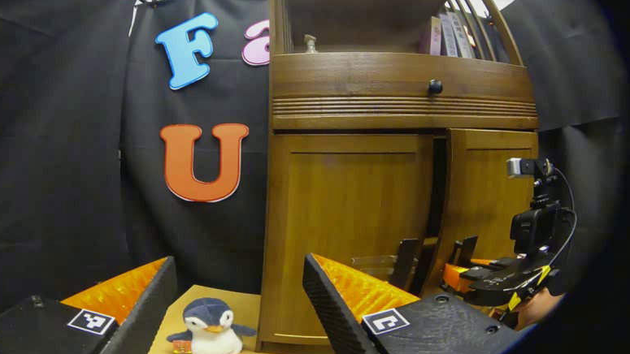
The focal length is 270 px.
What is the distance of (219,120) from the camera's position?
0.804 metres

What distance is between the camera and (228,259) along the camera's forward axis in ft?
2.774

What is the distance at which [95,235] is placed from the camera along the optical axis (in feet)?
1.827

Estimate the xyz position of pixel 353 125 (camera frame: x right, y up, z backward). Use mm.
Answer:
(61, 87, -390)

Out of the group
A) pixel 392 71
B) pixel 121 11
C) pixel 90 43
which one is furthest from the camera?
pixel 121 11

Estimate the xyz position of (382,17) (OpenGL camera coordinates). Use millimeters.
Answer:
(273, 590, -713)

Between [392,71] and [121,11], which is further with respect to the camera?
[121,11]

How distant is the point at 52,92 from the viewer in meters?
0.394

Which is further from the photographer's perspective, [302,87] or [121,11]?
[121,11]

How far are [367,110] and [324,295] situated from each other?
334 mm

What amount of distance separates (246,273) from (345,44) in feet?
3.196

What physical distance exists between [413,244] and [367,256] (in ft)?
0.267

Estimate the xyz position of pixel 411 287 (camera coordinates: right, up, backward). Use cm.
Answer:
(19.8, -24.2, -43.6)

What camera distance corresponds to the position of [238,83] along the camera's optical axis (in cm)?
80.8

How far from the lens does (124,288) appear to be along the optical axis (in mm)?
87

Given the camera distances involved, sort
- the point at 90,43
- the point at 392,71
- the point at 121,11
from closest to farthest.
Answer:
the point at 392,71 → the point at 90,43 → the point at 121,11

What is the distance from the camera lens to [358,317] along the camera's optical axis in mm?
90

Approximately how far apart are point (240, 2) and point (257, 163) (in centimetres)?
76.3

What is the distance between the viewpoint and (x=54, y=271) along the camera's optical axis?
0.401 m

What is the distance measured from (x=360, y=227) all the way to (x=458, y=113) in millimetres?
270

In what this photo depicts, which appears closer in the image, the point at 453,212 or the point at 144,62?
the point at 453,212

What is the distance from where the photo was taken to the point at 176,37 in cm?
74.8

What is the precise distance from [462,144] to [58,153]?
3.050 ft
